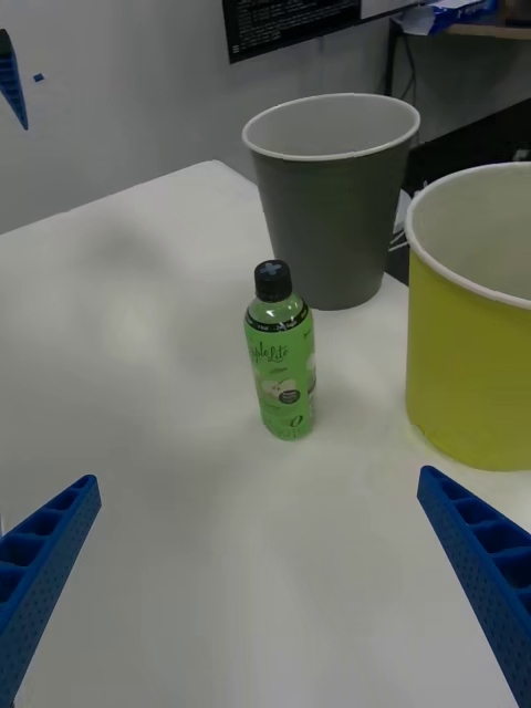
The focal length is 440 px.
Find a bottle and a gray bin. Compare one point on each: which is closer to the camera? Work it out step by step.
Bottle: at (280, 351), depth ≈ 38.0 cm
Gray bin: at (329, 194), depth ≈ 47.9 cm
Depths: 38.0 < 47.9
Closer: bottle
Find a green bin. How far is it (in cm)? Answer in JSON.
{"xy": [476, 320], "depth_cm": 29.4}
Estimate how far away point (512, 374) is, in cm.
30.7
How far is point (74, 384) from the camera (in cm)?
57.9
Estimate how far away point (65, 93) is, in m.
1.487
